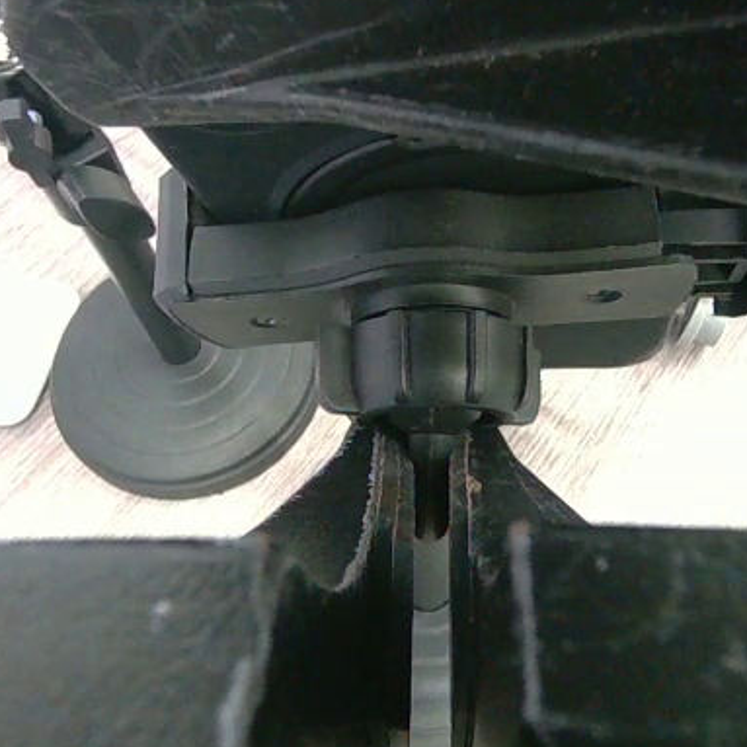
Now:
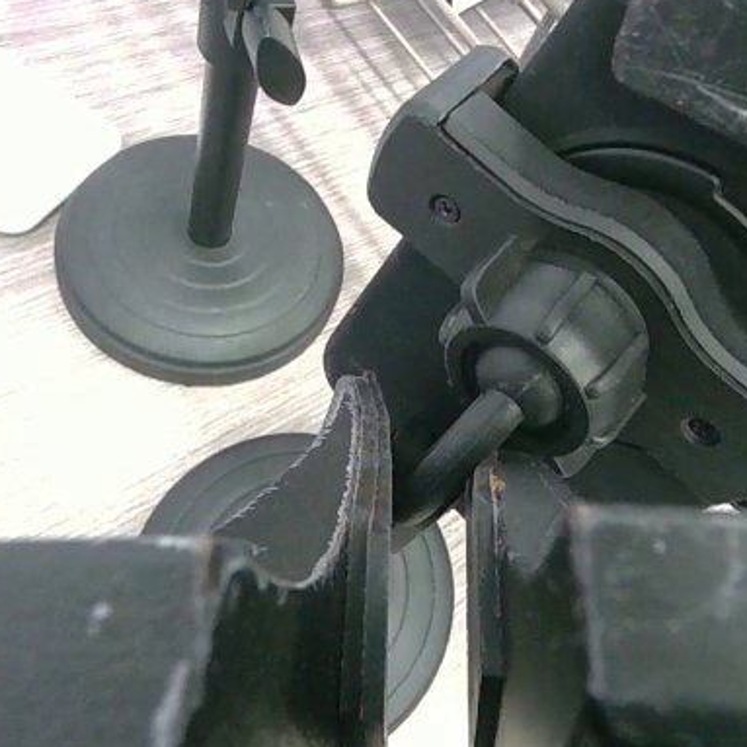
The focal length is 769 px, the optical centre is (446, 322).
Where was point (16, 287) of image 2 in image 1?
[39, 469]
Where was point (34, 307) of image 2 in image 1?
[61, 479]
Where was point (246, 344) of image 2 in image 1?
[253, 435]
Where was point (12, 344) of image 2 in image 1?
[55, 521]
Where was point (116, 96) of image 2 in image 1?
[60, 254]
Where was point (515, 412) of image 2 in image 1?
moved
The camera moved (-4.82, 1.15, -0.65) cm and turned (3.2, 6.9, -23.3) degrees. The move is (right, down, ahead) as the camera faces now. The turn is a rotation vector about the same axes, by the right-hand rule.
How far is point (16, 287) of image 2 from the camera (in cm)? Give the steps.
In image 1: (39, 469)
Lens distortion: small
Without the rotation = (39, 469) rotated by (-3.2, -6.9, 23.3) degrees = (-126, 318)
Disparity in x = -126 − 16 = -142 px
Pixels from centre = -126 − 446 = -572 px
Depth = (focal length × move right − pixels from centre × move ahead) / disparity = (769 × (-4.82) − (-572) × (-0.65)) / (-142) = (-3706.58 − 371.8) / (-142) = -4078.38 / (-142) = 28.7 cm
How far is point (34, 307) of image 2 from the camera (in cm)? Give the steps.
In image 1: (61, 479)
Lens distortion: small
Without the rotation = (61, 479) rotated by (-3.2, -6.9, 23.3) degrees = (-108, 337)
Disparity in x = -108 − 34 = -142 px
Pixels from centre = -108 − 446 = -554 px
Depth = (focal length × move right − pixels from centre × move ahead) / disparity = (769 × (-4.82) − (-554) × (-0.65)) / (-142) = (-3706.58 − 360.1) / (-142) = -4066.68 / (-142) = 28.6 cm
